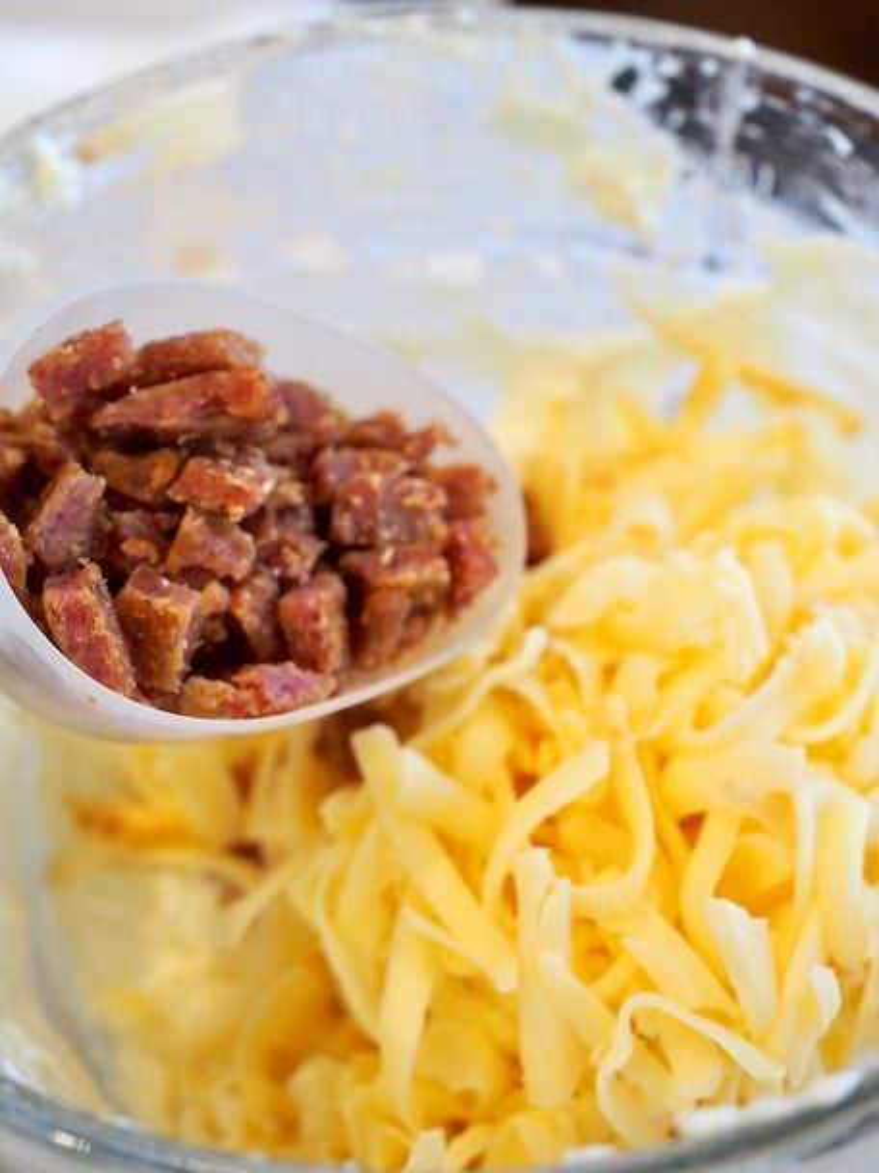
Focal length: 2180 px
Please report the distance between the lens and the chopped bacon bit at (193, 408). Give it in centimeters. ~22.1 centimetres.
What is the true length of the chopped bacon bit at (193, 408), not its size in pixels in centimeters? ~1.9 centimetres.
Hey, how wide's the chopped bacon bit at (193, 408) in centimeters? ~0.6 centimetres.
